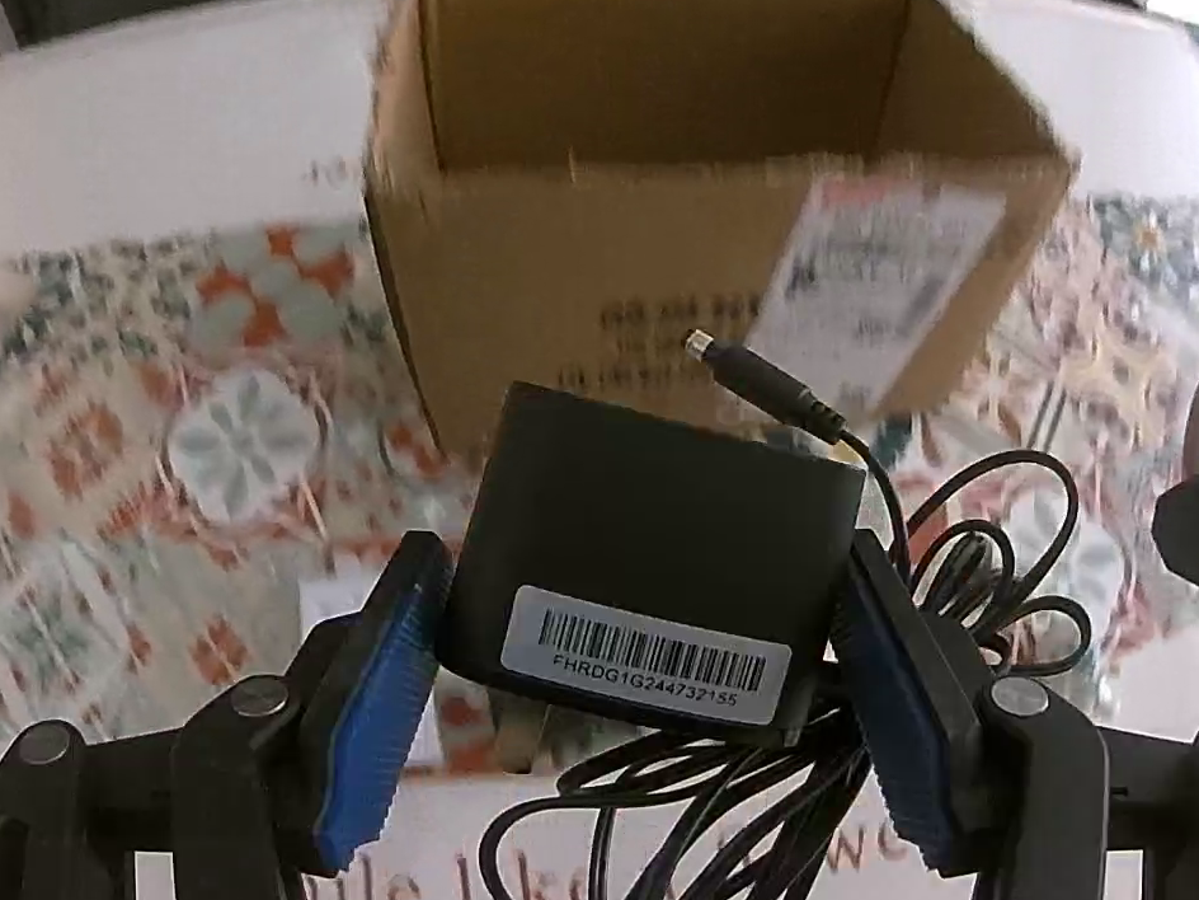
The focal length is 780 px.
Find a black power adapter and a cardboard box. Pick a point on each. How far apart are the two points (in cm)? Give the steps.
Black power adapter: at (648, 572), depth ≈ 10.0 cm
Cardboard box: at (642, 107), depth ≈ 36.8 cm
Gap across the image ≈ 14.7 cm
Depth gap = 36.8 - 10.0 = 26.8 cm
Total distance = √(gap across the image² + depth gap²) = √(14.7² + 26.8²) = 30.6 cm
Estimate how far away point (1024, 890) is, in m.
0.048
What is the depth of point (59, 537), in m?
0.292
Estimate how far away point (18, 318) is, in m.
0.354
